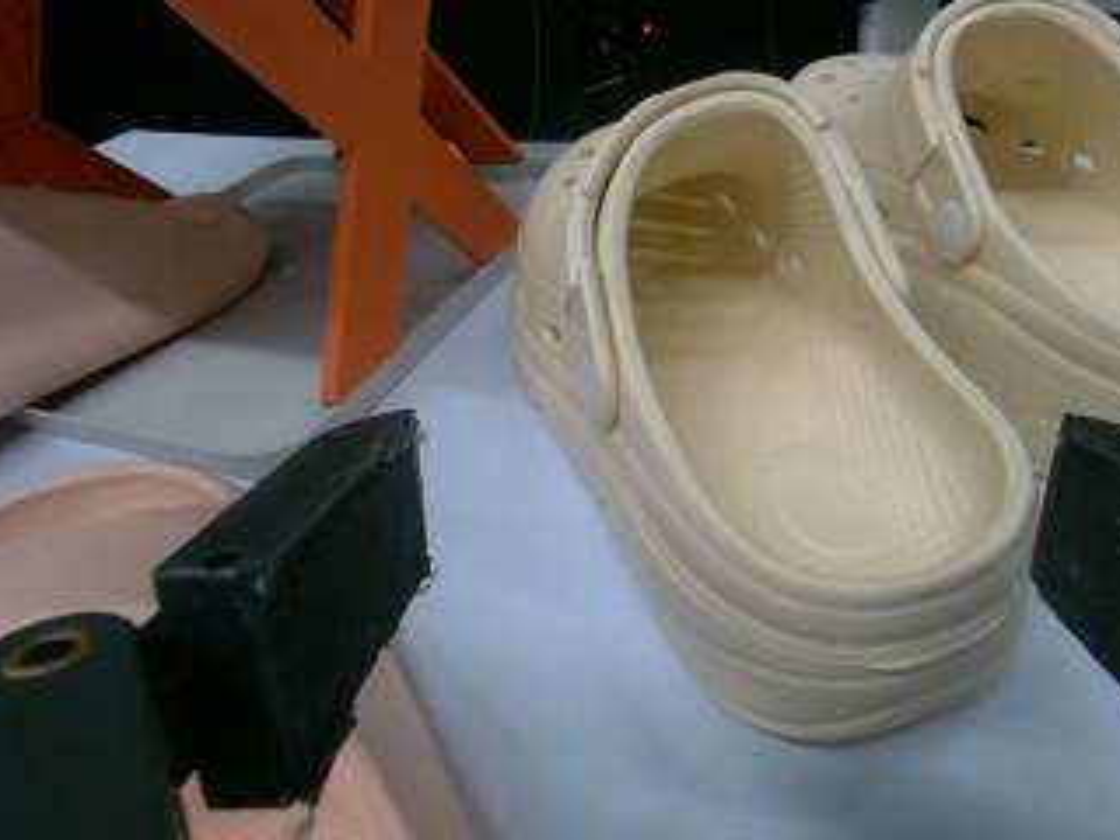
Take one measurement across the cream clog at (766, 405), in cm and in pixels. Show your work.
True size ≈ 16.3 cm
Edge pixels: (610, 129), (938, 708)
Size in the image = √((938 − 610)² + (708 − 129)²) = 665 px
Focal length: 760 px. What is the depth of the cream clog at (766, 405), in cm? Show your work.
Distance = focal length × true size / size in the image = 760 × 16.3 / 665 = 18.6 cm
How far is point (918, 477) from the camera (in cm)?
18.1
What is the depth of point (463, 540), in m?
0.24
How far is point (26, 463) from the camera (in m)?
0.30
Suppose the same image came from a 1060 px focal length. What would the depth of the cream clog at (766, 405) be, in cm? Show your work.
Distance = focal length × true size / size in the image = 1060 × 16.3 / 665 = 26.0 cm
